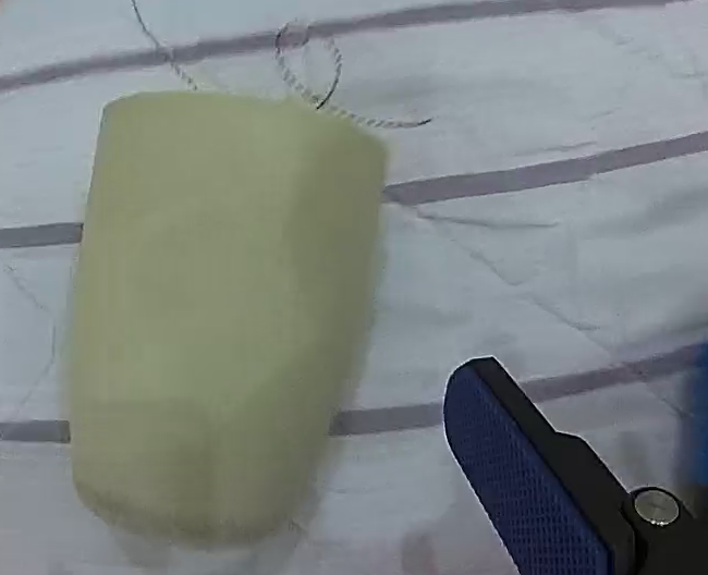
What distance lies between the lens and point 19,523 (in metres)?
0.193

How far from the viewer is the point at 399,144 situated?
0.214m

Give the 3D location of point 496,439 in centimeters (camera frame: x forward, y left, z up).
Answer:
(10.6, -2.4, -2.5)

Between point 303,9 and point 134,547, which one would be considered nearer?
point 134,547

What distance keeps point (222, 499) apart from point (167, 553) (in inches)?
2.53

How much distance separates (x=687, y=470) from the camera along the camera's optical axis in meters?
0.196

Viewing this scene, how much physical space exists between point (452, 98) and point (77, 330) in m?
0.139

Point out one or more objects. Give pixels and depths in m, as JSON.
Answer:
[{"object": "round striped white cushion", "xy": [560, 132], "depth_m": 0.214}, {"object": "pale green cup", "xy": [222, 317], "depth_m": 0.142}]

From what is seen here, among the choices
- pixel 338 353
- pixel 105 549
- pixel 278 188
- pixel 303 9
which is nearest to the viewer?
pixel 278 188

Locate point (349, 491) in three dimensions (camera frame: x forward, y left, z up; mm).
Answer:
(197, -1, -61)

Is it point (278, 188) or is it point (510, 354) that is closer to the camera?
point (278, 188)

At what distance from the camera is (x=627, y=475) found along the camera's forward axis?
197 millimetres

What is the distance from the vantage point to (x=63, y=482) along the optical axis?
0.196 metres

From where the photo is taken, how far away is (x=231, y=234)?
0.141m

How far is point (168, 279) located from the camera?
140mm

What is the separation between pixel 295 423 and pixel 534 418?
6.7cm

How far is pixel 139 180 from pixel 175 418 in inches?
2.12

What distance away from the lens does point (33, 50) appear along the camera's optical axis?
0.221m
